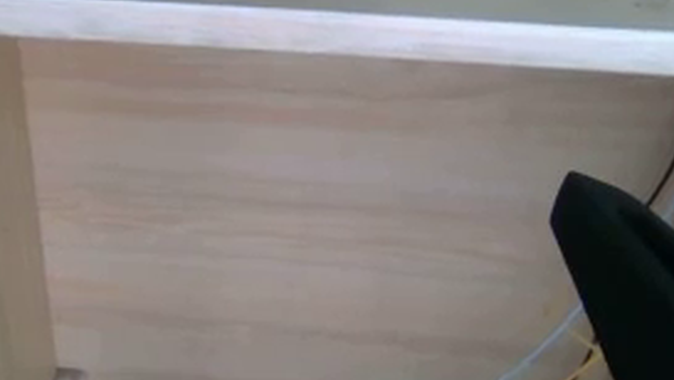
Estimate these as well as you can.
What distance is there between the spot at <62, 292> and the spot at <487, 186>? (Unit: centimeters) Around 52.8cm, point to point.
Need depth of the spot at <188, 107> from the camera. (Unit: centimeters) It's roughly 84.5cm from the lens.
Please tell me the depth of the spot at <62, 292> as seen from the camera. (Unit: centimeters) Close to 98.4cm.
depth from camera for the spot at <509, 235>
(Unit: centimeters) Close to 95.1cm.
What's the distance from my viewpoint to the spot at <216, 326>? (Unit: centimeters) I'd estimate 102.3cm.
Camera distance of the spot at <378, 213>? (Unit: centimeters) The camera is 92.9cm from the spot at <378, 213>.
